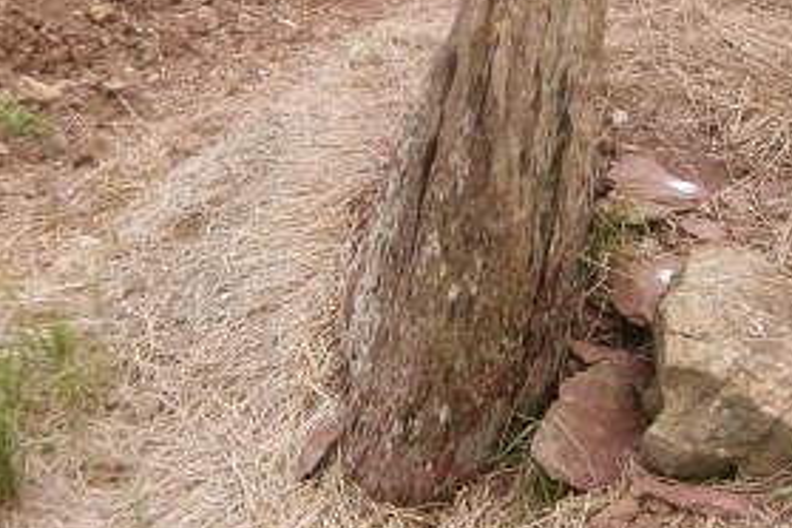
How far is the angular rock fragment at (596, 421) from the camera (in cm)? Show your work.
Opposite edges: (610, 352), (610, 485)
Physical size ≈ 27.3 cm
Apparent size = 485 - 352 = 133 px
Focal length ≈ 1290 px
Distance = focal length × physical size / apparent size = 1290 × 27.3 / 133 = 264.8 cm
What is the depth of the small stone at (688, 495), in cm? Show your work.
Opposite edges: (633, 488), (758, 510)
Physical size ≈ 24.5 cm
Apparent size = √((758 - 633)² + (510 - 488)²) = 127 px
Distance = focal length × physical size / apparent size = 1290 × 24.5 / 127 = 248.9 cm
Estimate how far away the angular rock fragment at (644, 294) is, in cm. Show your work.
Opposite edges: (664, 252), (628, 323)
Physical size ≈ 17.8 cm
Apparent size = √((664 - 628)² + (323 - 252)²) = 80 px
Distance = focal length × physical size / apparent size = 1290 × 17.8 / 80 = 287.0 cm
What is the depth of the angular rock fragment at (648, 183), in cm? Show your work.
Opposite edges: (608, 167), (698, 203)
Physical size ≈ 24.1 cm
Apparent size = √((698 - 608)² + (203 - 167)²) = 97 px
Distance = focal length × physical size / apparent size = 1290 × 24.1 / 97 = 320.5 cm
